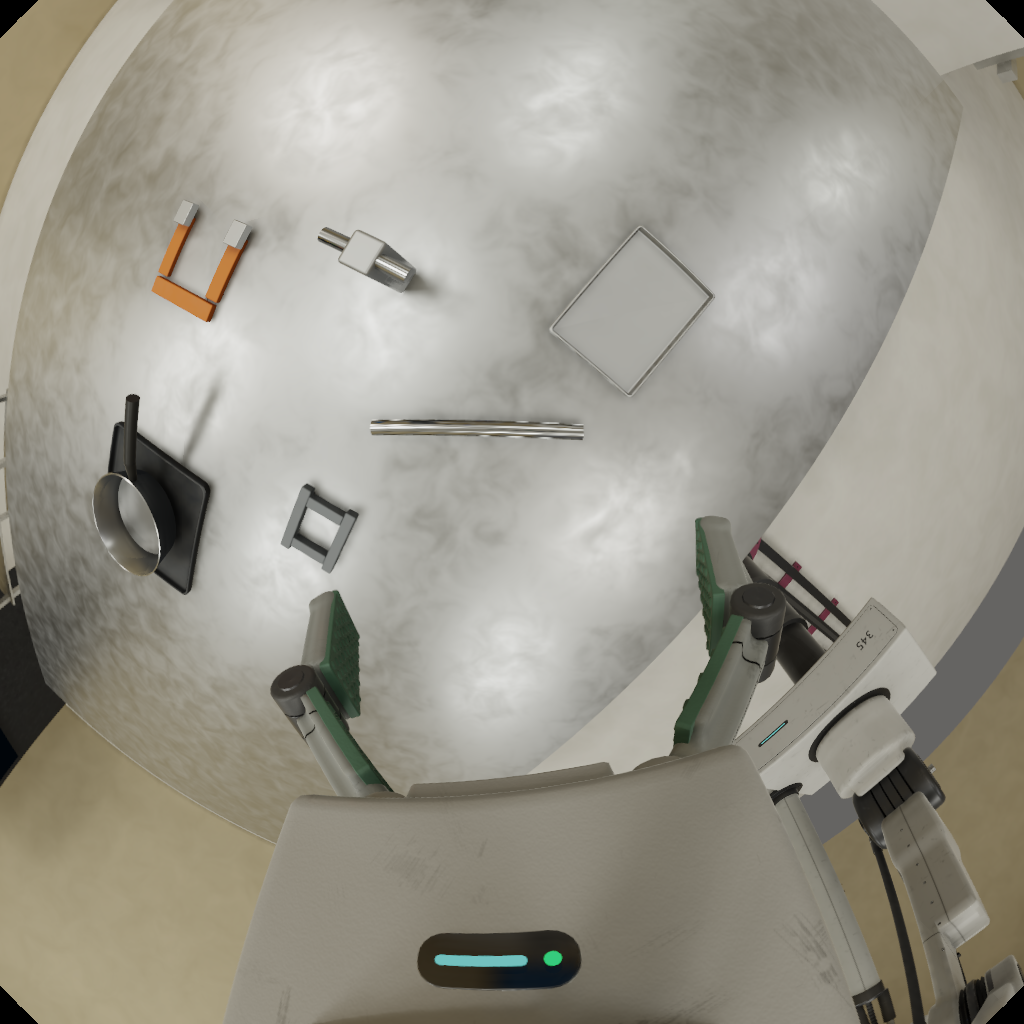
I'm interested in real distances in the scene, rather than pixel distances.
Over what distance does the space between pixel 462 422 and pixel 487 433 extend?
3.3 cm

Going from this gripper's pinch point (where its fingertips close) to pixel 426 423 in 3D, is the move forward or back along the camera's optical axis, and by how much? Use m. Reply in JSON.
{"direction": "forward", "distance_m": 0.334}

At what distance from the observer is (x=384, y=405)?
49.7cm

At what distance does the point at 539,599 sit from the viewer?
0.605 m

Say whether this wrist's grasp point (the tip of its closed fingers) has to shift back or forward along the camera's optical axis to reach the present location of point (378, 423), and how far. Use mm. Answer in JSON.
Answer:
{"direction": "forward", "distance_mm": 332}

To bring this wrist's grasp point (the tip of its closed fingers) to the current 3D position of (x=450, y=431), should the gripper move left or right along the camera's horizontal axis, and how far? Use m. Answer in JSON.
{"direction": "left", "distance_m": 0.075}

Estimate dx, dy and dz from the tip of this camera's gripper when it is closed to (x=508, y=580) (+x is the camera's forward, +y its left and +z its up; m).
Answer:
(0.436, 0.007, -0.070)

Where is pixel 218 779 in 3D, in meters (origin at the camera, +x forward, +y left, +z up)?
(0.861, 0.879, -0.801)

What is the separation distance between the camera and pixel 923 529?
62.16 inches

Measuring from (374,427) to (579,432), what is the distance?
0.249 metres

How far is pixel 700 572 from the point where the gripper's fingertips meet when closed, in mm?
67

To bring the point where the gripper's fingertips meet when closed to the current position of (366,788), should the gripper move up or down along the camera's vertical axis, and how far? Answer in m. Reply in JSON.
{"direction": "down", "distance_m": 0.033}

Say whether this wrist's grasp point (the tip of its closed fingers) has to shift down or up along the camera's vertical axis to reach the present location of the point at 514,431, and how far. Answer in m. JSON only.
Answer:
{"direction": "up", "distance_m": 0.123}

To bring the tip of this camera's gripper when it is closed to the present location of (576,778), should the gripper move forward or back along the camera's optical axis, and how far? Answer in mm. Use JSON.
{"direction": "back", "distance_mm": 99}

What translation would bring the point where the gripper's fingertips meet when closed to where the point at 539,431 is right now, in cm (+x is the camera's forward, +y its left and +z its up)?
(33.7, -3.1, 12.3)

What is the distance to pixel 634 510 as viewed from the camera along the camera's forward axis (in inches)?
21.83

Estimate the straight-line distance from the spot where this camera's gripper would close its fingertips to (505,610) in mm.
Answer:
471

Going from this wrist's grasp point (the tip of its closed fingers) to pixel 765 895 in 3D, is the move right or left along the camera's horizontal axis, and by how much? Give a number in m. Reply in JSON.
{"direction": "right", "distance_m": 0.027}

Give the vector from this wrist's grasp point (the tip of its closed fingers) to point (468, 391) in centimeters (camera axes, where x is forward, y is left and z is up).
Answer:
(33.7, 5.5, 17.3)
